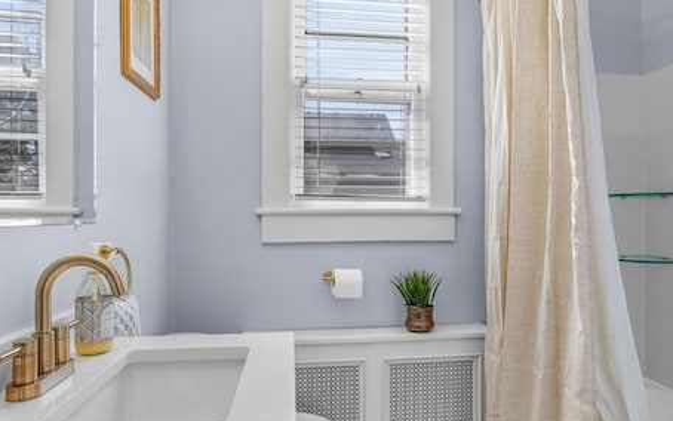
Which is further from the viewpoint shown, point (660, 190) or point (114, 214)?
point (660, 190)

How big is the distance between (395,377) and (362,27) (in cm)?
143

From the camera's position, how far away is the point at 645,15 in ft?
6.72

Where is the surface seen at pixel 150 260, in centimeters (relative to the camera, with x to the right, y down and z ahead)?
(-64, 17, 160)

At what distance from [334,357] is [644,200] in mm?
1523

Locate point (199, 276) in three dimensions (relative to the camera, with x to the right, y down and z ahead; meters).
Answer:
(-0.55, 0.27, 1.86)

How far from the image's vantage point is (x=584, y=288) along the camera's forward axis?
1.11 meters

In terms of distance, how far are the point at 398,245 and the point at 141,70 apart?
114cm

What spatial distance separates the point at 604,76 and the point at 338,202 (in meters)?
1.32

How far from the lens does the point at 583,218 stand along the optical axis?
3.69 feet

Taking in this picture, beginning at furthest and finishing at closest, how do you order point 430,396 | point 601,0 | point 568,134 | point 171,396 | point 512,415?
1. point 601,0
2. point 430,396
3. point 512,415
4. point 568,134
5. point 171,396

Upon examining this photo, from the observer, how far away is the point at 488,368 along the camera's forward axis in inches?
62.3

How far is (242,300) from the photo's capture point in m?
1.87

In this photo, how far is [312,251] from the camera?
190 cm

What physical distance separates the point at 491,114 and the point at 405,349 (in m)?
0.96

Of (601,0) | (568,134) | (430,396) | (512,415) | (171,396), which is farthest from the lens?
(601,0)

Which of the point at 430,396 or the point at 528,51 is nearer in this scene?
the point at 528,51

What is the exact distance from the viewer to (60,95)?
96 centimetres

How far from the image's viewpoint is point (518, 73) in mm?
1442

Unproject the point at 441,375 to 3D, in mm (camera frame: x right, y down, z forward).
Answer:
(406, 641, 1753)

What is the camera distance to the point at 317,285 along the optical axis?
74.7 inches

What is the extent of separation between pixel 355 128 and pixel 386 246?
0.52m

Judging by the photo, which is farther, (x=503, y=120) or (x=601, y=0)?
(x=601, y=0)
